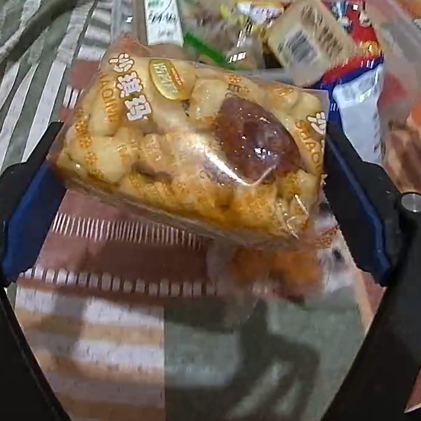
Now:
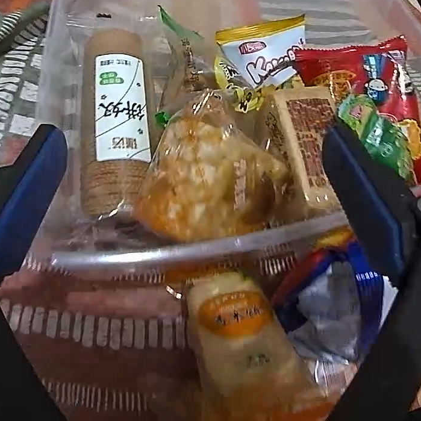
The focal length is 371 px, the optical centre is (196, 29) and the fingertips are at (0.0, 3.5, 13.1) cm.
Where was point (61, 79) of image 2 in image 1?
[121, 21]
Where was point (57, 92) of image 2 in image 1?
[118, 27]
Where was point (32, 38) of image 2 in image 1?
[91, 1]
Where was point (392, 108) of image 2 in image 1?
[355, 36]
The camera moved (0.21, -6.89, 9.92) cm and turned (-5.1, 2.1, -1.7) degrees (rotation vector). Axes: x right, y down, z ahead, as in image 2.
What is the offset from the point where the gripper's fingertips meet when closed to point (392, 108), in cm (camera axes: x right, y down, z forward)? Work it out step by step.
Same point in image 1: (355, 36)
Lens distortion: too large to triangulate
Depth by eye ~ 21.6 cm
Right of the camera ~ 12.9 cm
Down from the camera ~ 5.2 cm
Offset = (right, down, depth) - fingertips = (12.9, 5.2, 21.6) - (0.0, 3.5, 13.1) = (12.9, 1.7, 8.5) cm
Between the fingers? no
